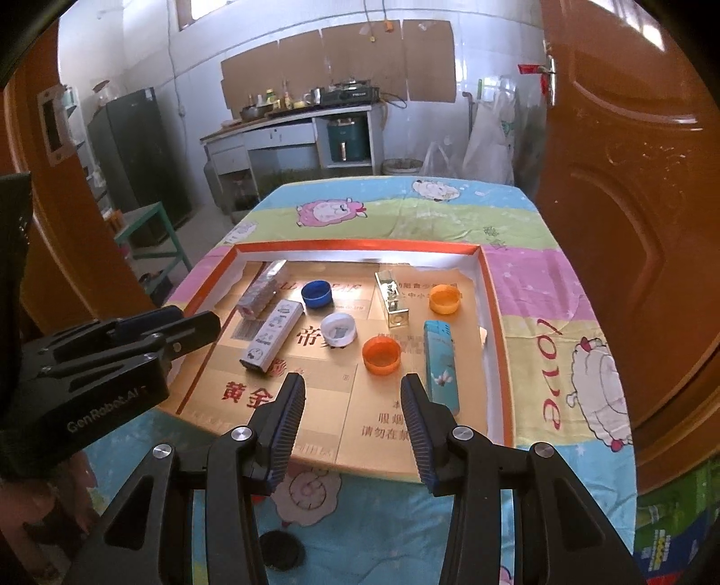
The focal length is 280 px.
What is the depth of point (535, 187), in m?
1.11
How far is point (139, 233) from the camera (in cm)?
192.3
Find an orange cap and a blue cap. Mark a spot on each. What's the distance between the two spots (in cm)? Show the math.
Orange cap: pixel (381, 352), depth: about 21.8 cm
Blue cap: pixel (316, 293), depth: about 28.0 cm
Offset across the image: about 7.8 cm
Depth offset = 28.0 - 21.8 = 6.2 cm
Distance = sqrt(offset across the image^2 + depth offset^2) = sqrt(7.8^2 + 6.2^2) = 10.0 cm
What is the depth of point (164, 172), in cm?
193.8
